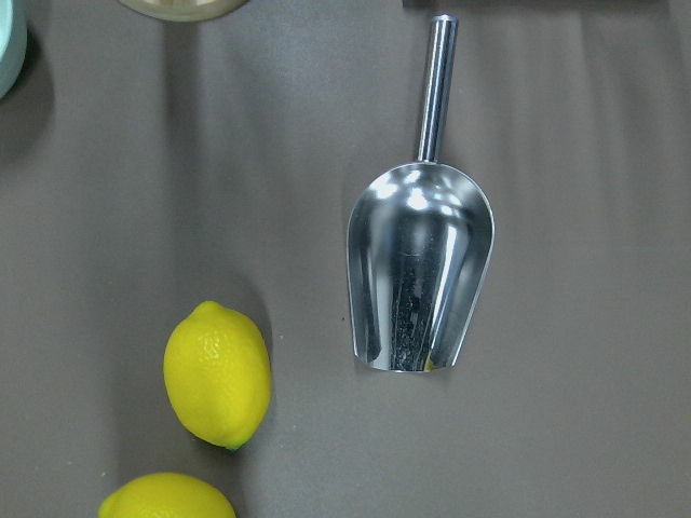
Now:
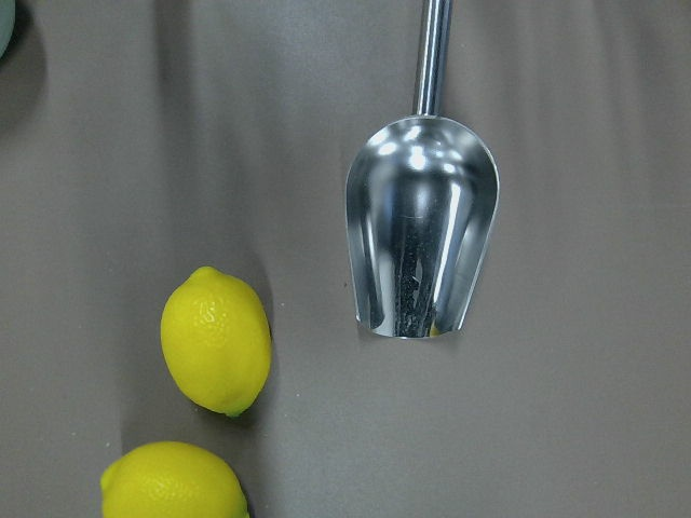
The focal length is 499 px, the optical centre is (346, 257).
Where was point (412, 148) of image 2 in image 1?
[412, 190]
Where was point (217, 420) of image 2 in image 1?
[215, 450]
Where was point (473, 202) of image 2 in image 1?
[468, 244]
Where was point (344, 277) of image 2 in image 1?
[343, 311]
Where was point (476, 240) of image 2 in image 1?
[471, 279]
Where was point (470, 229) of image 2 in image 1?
[465, 269]
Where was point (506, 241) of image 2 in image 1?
[499, 279]
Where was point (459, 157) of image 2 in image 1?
[456, 201]
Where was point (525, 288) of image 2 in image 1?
[515, 325]
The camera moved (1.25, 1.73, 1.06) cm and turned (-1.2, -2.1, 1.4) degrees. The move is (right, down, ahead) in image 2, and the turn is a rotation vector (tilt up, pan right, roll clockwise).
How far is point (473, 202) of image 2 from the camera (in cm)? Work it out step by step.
Match in image 1: (468, 244)
Lens distortion: small
Without the rotation = (468, 244) rotated by (1.2, 2.1, -1.4) degrees = (487, 230)
Shift in y = 230 - 202 = 28 px
Pixels from centre = 230 - 257 = -27 px
Depth = (focal length · move down - pixels from centre · move ahead) / shift = (499 · 1.73 - (-27) · 1.06) / 28 = (863.27 - (-28.62)) / 28 = 891.89 / 28 = 31.9 cm
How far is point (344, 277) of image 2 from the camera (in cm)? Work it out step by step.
Match in image 1: (343, 311)
Lens distortion: small
Without the rotation = (343, 311) rotated by (1.2, 2.1, -1.4) degrees = (362, 300)
Shift in y = 300 - 277 = 23 px
Pixels from centre = 300 - 257 = 43 px
Depth = (focal length · move down - pixels from centre · move ahead) / shift = (499 · 1.73 - 43 · 1.06) / 23 = (863.27 - 45.58) / 23 = 817.69 / 23 = 35.6 cm
